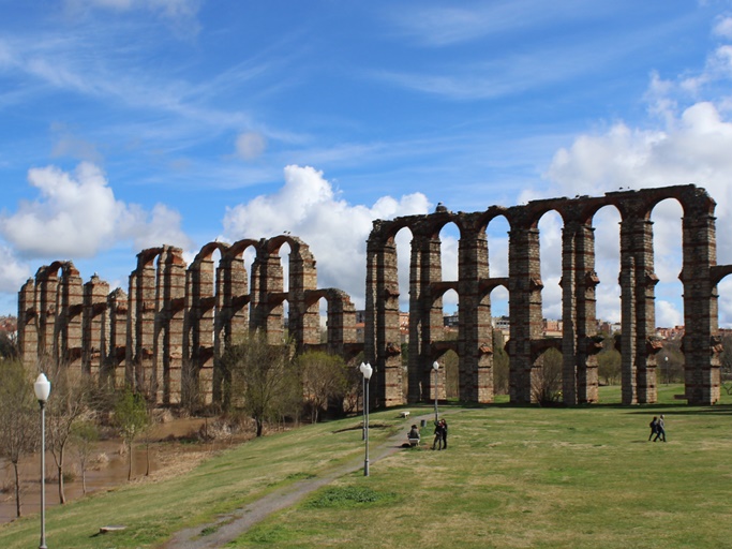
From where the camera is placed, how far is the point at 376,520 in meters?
17.8

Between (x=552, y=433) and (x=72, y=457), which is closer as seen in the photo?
(x=552, y=433)

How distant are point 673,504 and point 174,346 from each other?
5408 cm

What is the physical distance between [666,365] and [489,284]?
3218 centimetres

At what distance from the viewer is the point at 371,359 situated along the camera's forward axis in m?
54.0

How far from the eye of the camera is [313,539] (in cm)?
1628

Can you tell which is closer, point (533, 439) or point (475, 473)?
point (475, 473)

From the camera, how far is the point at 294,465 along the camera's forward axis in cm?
2756

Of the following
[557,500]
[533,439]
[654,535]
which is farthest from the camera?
[533,439]

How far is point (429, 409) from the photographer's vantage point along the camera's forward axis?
4582 centimetres

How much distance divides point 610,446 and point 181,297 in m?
46.5

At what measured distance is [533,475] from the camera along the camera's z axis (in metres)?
22.5

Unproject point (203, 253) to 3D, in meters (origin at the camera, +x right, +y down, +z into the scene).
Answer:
(-12.37, -1.58, 66.46)

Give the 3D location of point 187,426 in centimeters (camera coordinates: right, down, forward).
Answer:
(-1109, 941, 5425)

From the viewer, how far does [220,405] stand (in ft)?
175

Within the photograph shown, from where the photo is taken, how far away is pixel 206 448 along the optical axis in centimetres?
4494

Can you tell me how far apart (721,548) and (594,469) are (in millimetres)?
9041

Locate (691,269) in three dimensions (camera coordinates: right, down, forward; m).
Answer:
(16.26, -0.24, 43.74)

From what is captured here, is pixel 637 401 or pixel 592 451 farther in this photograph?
pixel 637 401

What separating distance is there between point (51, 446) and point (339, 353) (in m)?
23.4

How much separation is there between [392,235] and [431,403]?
11.2m

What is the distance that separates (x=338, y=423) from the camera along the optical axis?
44870 millimetres

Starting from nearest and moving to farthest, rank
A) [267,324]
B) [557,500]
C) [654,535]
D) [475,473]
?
1. [654,535]
2. [557,500]
3. [475,473]
4. [267,324]
